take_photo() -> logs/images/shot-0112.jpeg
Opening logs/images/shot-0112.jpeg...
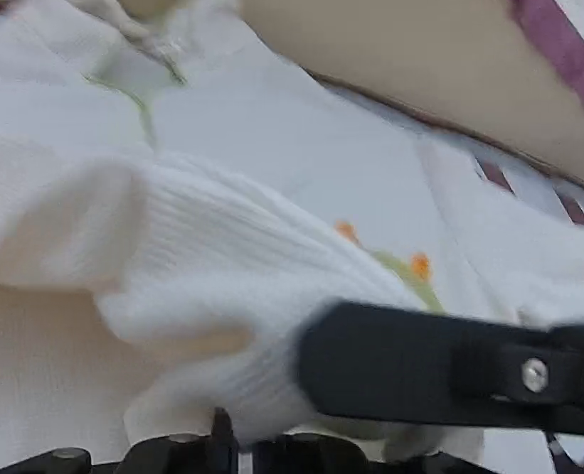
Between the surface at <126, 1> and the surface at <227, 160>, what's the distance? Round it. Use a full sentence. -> Measured in 3D, the distance from the surface at <126, 1> to the surface at <227, 160> is 7 inches.
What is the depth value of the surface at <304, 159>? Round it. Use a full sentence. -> From where the picture was taken, the surface at <304, 159> is about 16 inches away.
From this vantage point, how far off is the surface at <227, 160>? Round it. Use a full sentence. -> From the viewpoint of this photo, the surface at <227, 160> is 14 inches away.
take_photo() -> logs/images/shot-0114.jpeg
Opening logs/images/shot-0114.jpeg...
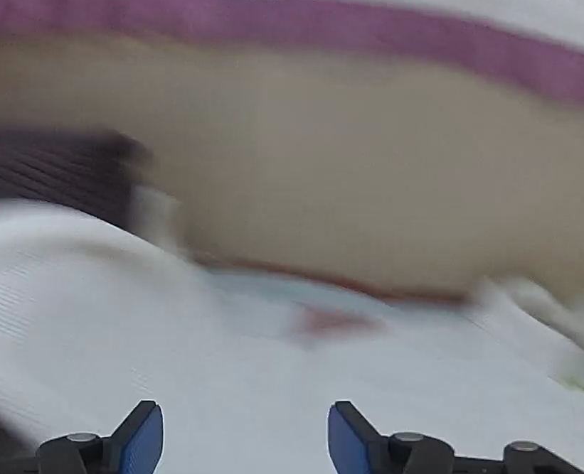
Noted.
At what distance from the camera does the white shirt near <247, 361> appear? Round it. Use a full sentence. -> The depth of the white shirt near <247, 361> is 16 inches.
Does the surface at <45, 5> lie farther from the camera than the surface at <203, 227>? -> No.
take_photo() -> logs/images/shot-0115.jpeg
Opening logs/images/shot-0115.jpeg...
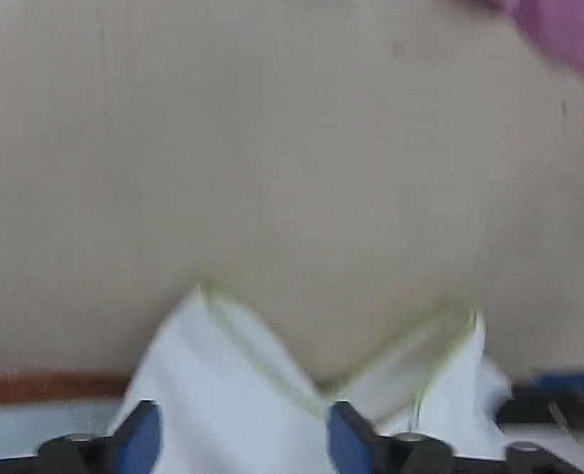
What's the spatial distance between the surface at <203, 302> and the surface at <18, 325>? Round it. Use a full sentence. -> The segment joining the surface at <203, 302> and the surface at <18, 325> has a length of 3 inches.
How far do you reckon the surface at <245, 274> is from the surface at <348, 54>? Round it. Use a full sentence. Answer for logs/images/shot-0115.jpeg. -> distance from the surface at <245, 274> to the surface at <348, 54> is roughly 4 inches
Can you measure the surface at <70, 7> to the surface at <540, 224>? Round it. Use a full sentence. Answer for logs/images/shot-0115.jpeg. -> Measured in 3D, the distance from the surface at <70, 7> to the surface at <540, 224> is 8 inches.
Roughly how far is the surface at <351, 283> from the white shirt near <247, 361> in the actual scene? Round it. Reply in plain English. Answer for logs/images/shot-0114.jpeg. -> Straight-line distance, the surface at <351, 283> to the white shirt near <247, 361>: 6 inches.
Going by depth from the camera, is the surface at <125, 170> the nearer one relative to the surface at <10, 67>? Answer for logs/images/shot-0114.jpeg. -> Yes.
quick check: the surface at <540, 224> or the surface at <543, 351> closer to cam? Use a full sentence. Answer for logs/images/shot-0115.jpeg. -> The nearer to the camera, of the surface at <540, 224> and the surface at <543, 351>, is the surface at <540, 224>.
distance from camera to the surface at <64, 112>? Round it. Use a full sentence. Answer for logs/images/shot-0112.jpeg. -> The surface at <64, 112> appears at a camera distance of 13 inches.
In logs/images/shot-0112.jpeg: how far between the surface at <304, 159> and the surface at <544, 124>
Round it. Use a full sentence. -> The surface at <544, 124> lies at a distance from the surface at <304, 159> of about 15 inches.
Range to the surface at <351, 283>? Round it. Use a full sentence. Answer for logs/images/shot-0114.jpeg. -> The depth of the surface at <351, 283> is 20 inches.
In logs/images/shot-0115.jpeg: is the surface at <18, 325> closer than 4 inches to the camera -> No.
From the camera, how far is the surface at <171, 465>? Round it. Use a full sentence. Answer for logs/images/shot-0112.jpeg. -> The surface at <171, 465> sits 4 inches from the camera.
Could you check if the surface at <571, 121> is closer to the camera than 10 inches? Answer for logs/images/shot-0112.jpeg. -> No.
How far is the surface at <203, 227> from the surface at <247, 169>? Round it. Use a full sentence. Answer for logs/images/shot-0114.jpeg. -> In the real scene, the surface at <203, 227> and the surface at <247, 169> are separated by 3 inches, point to point.
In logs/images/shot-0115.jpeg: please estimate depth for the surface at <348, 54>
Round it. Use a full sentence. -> The surface at <348, 54> sits 7 inches from the camera.
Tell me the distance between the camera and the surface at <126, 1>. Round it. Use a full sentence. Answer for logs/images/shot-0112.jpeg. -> Along the camera's viewing axis, the surface at <126, 1> is 15 inches out.
